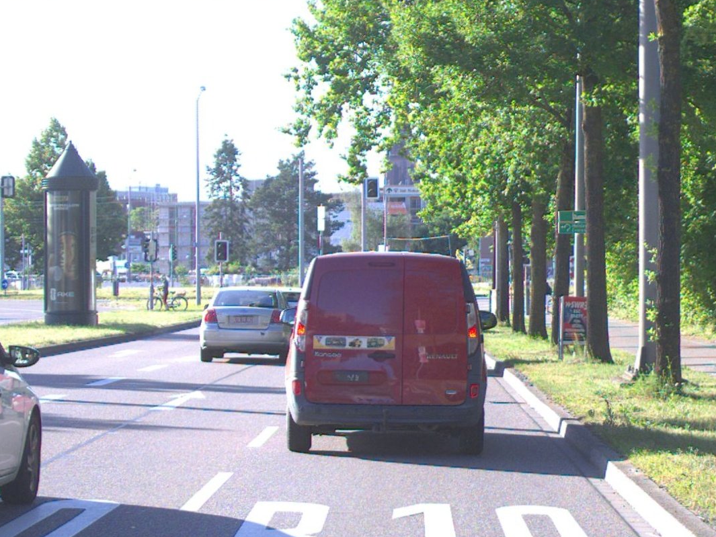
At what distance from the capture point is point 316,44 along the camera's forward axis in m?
55.7

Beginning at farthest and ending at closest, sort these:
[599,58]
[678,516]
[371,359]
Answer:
[599,58] > [371,359] > [678,516]

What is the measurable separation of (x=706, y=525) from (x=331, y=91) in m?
43.4

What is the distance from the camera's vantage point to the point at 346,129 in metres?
56.0

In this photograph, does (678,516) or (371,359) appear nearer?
(678,516)

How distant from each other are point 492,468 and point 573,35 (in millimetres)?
16314

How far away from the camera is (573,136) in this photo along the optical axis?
47768mm

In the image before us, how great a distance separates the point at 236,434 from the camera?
70.6 feet

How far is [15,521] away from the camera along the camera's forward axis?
543 inches

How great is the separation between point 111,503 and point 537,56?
20.4 m

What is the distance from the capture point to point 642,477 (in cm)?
1625

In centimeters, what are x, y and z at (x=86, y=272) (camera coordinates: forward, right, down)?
(6675, -783, 12)

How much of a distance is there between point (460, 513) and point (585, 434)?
797cm

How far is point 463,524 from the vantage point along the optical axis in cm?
1405

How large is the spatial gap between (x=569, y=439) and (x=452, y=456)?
2.38 meters

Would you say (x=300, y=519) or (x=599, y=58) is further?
(x=599, y=58)

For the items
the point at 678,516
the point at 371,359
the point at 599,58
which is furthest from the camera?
the point at 599,58

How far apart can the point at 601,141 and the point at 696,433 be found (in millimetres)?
23123

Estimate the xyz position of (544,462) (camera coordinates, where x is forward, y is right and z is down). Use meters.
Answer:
(18.87, 1.54, 1.59)

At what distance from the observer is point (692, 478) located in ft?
51.2

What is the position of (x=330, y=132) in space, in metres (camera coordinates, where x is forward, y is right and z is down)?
(60.30, -0.71, -3.53)

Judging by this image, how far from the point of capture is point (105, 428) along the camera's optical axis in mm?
22289
